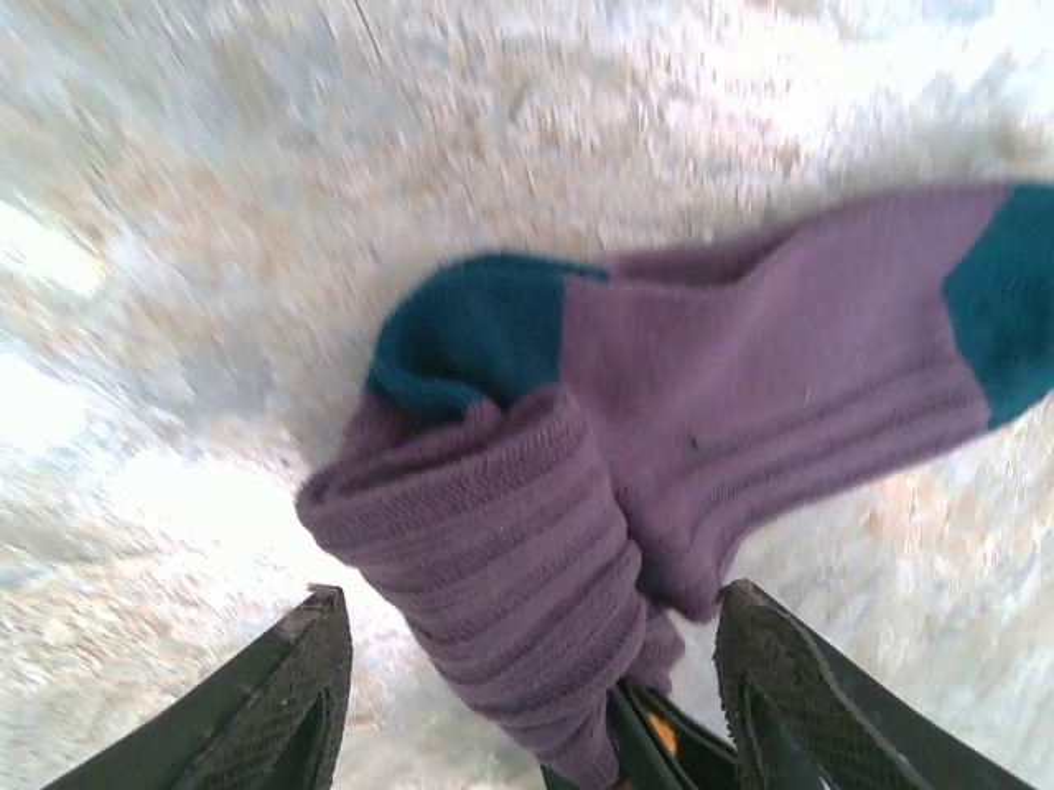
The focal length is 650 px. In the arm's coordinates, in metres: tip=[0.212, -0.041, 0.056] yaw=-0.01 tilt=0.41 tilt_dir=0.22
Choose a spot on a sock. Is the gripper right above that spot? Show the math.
Sock: at (572, 435)
Going straight down, the gripper lands at: (487, 545)
Offset right in the picture ≈ 0.019 m
Offset up in the picture ≈ 0.015 m
Picture right, in the arm's axes = (cos(yaw), sin(yaw)) = (cos(-0.01), sin(-0.01)) = (1.000, -0.010)
Picture up, in the arm's axes = (-sin(yaw), cos(yaw)) = (0.010, 1.000)
Move = offset right × picture right + offset up × picture up = 0.019 × (1.000, -0.010) + 0.015 × (0.010, 1.000) = (0.019, 0.015) m
Goal = tip + move = (0.212, -0.041) + (0.019, 0.015) = (0.231, -0.026) m
Distance to move = √(0.019² + 0.015²) = 0.024 m
Lined up (within 0.02 m)? 0.024 ≥ 0.02, so no
